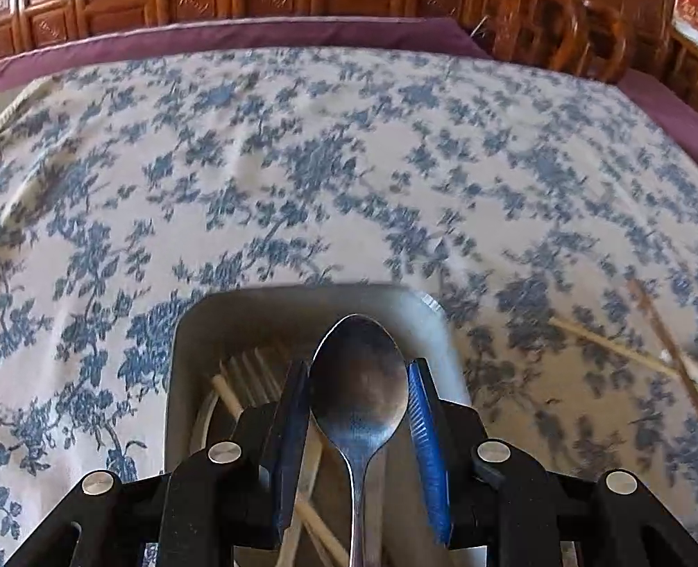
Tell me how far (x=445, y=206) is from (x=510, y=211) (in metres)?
0.058

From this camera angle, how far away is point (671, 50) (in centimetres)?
103.0

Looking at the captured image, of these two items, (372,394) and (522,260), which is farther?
(522,260)

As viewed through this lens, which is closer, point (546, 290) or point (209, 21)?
point (546, 290)

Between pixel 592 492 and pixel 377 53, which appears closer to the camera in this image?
pixel 592 492

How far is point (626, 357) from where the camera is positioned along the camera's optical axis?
0.806ft

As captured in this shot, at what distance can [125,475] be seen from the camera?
178 mm

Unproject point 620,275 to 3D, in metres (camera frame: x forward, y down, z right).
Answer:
(0.296, -0.004, 0.220)

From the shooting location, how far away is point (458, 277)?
0.280 meters

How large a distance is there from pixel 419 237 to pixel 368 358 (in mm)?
187

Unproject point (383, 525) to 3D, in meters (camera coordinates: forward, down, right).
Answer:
(0.175, 0.113, 0.015)

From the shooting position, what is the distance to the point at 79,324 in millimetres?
230

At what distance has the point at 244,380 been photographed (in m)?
0.197

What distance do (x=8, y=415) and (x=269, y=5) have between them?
1.153m

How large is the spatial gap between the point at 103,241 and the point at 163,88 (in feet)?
0.848

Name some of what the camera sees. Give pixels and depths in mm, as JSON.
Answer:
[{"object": "grey tray", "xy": [221, 307], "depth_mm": 192}, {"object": "metal spoon", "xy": [356, 405], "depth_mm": 124}]

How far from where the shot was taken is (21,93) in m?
0.432

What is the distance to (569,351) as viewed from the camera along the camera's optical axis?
9.74 inches
